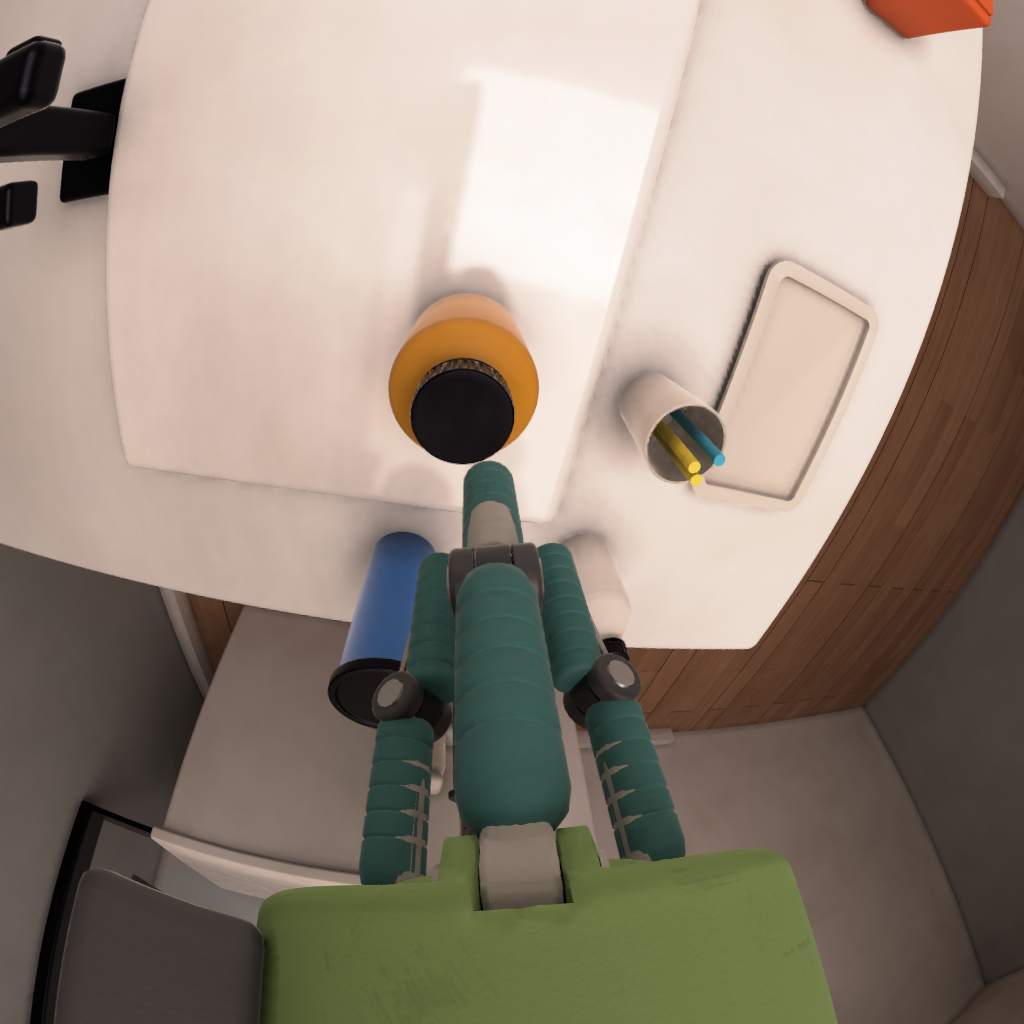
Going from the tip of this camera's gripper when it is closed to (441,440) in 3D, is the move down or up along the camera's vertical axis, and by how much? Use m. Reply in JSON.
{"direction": "up", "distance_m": 0.045}

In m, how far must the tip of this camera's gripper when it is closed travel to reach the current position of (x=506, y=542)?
0.04

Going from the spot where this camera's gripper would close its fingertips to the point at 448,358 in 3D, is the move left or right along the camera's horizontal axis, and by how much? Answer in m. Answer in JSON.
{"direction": "left", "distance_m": 0.023}

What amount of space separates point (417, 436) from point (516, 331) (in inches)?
3.20

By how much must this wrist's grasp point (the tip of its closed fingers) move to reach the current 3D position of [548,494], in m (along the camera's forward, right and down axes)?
(0.240, 0.034, -0.028)

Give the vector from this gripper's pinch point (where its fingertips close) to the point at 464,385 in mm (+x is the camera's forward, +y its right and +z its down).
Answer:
(53, -15, -66)

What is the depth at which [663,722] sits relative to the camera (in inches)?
93.58

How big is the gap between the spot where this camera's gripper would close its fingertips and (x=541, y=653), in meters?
0.07

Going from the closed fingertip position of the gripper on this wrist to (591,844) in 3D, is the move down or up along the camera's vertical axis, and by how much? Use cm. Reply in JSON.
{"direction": "down", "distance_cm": 1.9}

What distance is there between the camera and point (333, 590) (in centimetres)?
44.6

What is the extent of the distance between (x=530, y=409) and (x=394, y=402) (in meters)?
0.07

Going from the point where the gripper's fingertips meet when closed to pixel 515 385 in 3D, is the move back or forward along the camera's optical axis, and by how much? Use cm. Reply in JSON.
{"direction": "forward", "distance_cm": 8.0}

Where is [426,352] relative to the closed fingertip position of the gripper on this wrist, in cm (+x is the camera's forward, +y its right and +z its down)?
(6.9, -3.4, -8.6)

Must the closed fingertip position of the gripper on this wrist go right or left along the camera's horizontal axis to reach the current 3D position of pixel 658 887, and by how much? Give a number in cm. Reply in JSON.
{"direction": "right", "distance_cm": 1.8}

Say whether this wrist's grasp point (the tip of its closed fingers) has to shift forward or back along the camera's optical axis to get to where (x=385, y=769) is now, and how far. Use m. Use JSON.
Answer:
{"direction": "back", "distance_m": 0.044}

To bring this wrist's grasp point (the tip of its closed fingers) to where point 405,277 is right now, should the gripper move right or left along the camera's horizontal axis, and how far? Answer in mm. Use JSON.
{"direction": "left", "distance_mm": 64}

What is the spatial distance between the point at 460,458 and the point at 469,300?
10.7 centimetres

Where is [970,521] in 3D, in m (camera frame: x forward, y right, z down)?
(1.781, 2.621, 0.054)

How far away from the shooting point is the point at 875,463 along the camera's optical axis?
150.4cm

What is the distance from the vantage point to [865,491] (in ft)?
5.18
